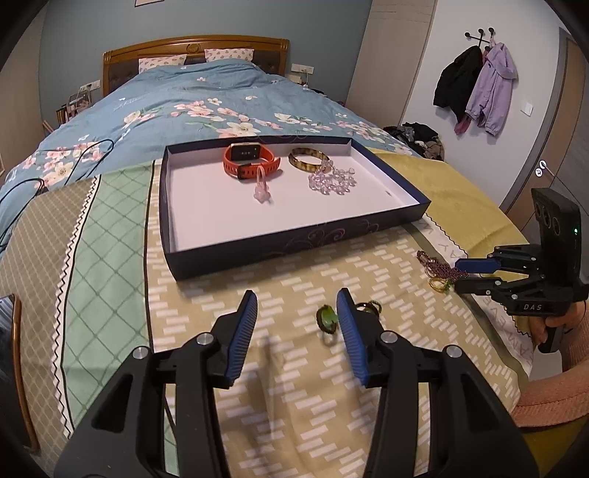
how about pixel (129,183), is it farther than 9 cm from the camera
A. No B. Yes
B

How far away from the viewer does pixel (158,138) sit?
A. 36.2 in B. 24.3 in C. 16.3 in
C

